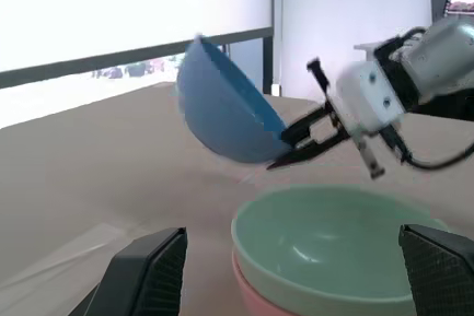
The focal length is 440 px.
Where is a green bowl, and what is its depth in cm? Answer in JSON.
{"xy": [316, 245], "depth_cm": 33.4}
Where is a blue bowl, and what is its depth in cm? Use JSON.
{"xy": [229, 116], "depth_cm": 35.2}
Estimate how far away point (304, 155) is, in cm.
37.2
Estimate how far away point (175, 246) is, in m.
0.092
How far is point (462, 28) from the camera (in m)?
0.323
